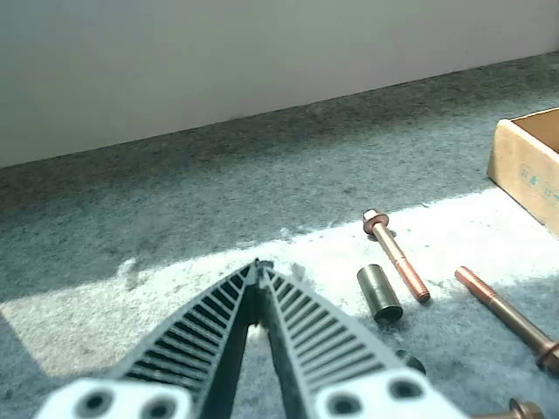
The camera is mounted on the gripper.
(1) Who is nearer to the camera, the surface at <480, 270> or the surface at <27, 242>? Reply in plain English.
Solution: In this photo, of the surface at <480, 270> and the surface at <27, 242>, the one closer to the camera is the surface at <480, 270>.
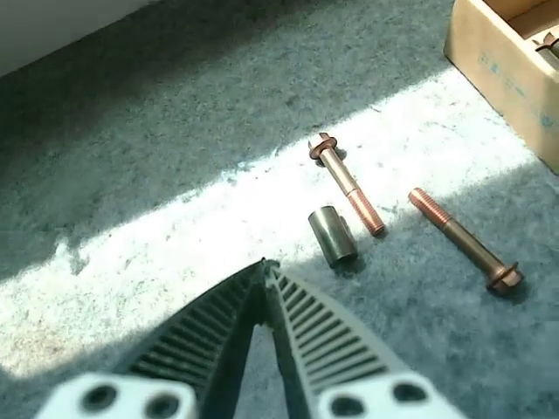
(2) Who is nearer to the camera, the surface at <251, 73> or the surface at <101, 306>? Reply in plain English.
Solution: In this photo, of the surface at <251, 73> and the surface at <101, 306>, the one closer to the camera is the surface at <101, 306>.
